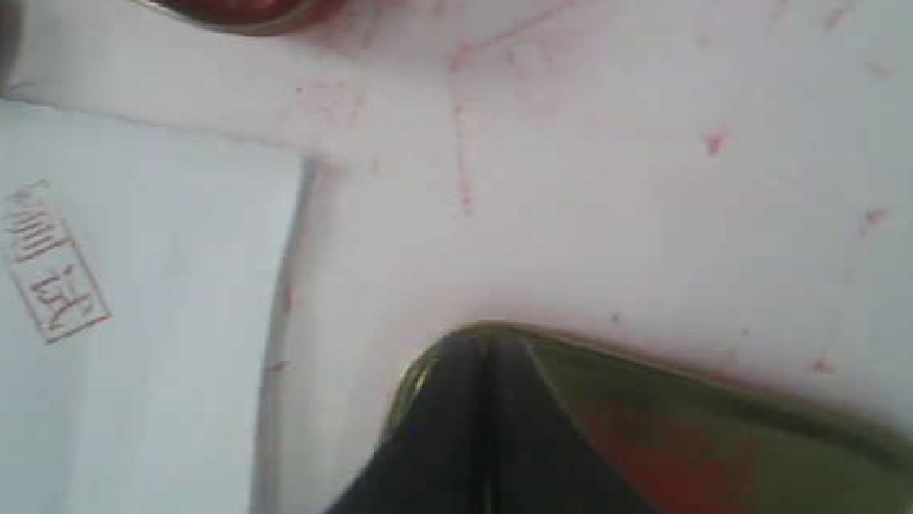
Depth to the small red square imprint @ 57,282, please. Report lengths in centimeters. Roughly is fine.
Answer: 21cm
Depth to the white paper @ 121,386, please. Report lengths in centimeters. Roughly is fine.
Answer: 21cm
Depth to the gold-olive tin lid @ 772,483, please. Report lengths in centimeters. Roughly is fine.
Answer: 18cm
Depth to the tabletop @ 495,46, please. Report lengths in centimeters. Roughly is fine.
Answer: 19cm
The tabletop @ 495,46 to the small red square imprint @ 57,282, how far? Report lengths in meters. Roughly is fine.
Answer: 0.13m
